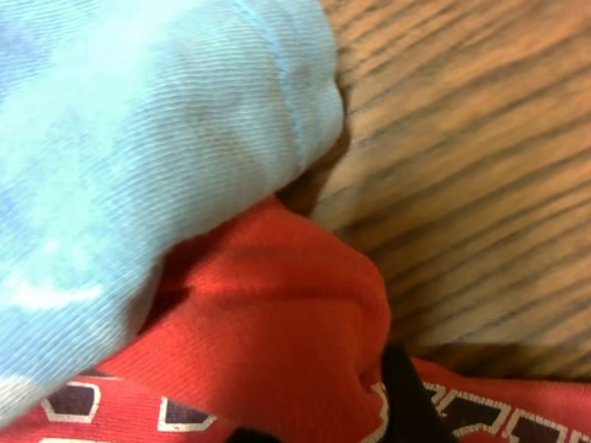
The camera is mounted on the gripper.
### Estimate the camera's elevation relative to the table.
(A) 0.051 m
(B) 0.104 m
(B) 0.104 m

